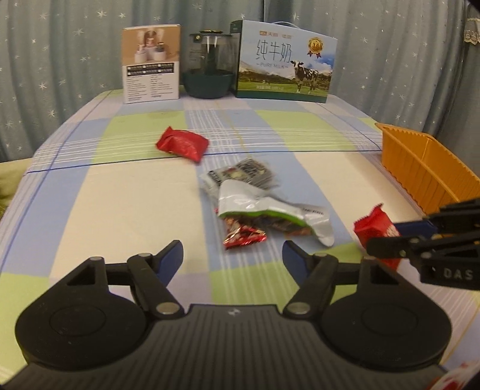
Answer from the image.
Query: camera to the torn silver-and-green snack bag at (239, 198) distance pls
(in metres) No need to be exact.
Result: 0.20
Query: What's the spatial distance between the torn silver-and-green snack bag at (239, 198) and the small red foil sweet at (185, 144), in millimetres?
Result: 125
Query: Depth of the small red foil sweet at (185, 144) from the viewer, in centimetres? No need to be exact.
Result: 28
